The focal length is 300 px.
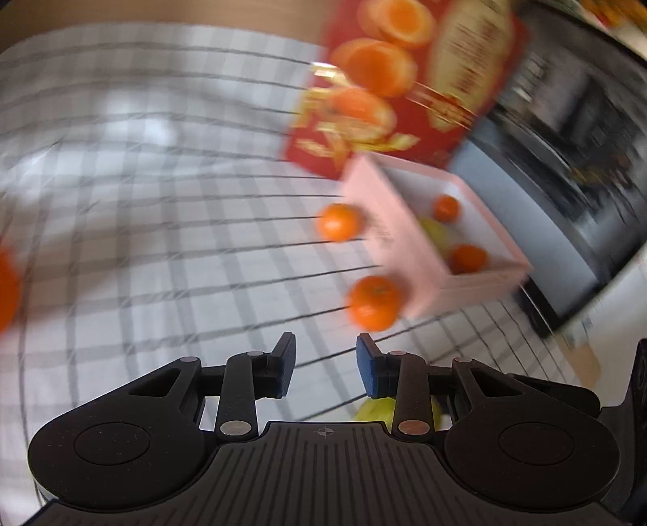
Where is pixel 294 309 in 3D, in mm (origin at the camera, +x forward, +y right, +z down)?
(247, -24, 35)

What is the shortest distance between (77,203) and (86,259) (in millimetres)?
79

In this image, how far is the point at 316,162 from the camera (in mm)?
388

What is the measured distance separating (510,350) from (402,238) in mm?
201

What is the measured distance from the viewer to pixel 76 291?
0.580 feet

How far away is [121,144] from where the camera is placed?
24.3cm

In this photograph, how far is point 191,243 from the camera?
0.251 m

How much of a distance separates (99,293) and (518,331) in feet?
1.527

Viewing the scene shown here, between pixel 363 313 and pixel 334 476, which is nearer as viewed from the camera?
pixel 334 476

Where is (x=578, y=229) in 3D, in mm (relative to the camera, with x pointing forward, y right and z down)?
(401, 462, -68)

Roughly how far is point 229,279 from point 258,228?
0.073m

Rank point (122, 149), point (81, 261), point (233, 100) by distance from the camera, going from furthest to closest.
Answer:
point (233, 100) → point (122, 149) → point (81, 261)

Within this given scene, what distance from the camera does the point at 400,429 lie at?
0.201 ft

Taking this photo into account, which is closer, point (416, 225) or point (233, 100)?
point (416, 225)

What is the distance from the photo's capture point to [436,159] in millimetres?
400

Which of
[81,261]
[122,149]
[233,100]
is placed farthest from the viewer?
[233,100]

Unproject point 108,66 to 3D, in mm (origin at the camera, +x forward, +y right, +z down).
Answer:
(224, -250, -233)

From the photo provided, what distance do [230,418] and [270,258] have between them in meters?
0.216

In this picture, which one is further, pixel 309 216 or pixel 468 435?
pixel 309 216

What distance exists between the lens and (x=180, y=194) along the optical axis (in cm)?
28.6

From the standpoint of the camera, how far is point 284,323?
0.769ft

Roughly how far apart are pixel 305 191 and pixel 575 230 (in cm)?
46.2

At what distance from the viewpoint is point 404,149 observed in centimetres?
37.4
